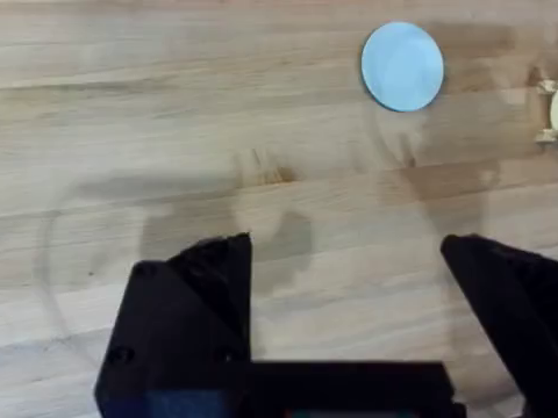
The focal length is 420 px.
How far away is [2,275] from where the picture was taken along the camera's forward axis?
0.434 m

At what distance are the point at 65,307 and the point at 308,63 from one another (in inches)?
15.91

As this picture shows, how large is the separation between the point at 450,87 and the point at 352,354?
374 mm

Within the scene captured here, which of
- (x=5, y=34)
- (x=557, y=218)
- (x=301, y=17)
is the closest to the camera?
(x=5, y=34)

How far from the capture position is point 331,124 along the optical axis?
0.537 metres

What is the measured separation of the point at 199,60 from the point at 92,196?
200 millimetres

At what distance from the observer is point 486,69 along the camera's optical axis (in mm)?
598

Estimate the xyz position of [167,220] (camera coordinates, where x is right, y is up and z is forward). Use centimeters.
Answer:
(-12.8, -1.3, 48.1)

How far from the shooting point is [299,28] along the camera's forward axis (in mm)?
529

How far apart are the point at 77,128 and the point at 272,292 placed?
293 mm

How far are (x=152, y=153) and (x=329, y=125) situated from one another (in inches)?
8.64

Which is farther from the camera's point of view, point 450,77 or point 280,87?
point 450,77

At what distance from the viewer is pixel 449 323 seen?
57.5 centimetres

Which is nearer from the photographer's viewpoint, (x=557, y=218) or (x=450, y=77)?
(x=450, y=77)

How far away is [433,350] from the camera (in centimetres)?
56.8

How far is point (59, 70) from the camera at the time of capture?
45.4 cm

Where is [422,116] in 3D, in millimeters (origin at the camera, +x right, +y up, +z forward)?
(188, 121, 571)

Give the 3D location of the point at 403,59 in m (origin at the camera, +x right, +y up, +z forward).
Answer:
(0.160, 0.193, 0.560)

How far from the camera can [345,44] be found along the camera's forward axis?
545 mm

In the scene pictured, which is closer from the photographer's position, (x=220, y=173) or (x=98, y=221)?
(x=98, y=221)

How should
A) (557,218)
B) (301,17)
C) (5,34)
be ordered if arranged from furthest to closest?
(557,218)
(301,17)
(5,34)

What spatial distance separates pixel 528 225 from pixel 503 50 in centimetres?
24.4

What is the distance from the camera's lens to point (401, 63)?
22.01 inches
